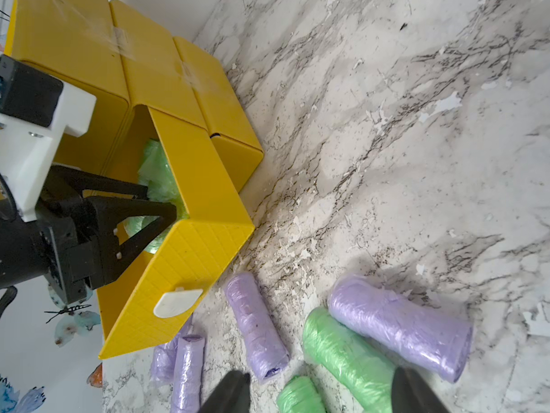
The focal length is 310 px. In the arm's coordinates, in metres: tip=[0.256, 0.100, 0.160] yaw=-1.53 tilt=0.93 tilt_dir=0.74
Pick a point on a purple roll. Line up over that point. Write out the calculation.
Purple roll: at (423, 334)
Spot straight below the gripper: (447, 337)
Offset right in the picture ~ -0.014 m
Offset up in the picture ~ 0.001 m
Picture right, in the arm's axes = (cos(yaw), sin(yaw)) = (cos(-1.53), sin(-1.53)) = (0.041, -0.999)
Picture up, in the arm's axes = (-sin(yaw), cos(yaw)) = (0.999, 0.041)
Move = offset right * picture right + offset up * picture up = -0.014 * (0.041, -0.999) + 0.001 * (0.999, 0.041) = (0.000, 0.014) m
Goal = tip + move = (0.256, 0.100) + (0.000, 0.014) = (0.256, 0.114) m
Length of the move = sqrt(0.000**2 + 0.014**2) = 0.014 m
Already lined up (within 0.02 m)? 0.014 < 0.02, so yes
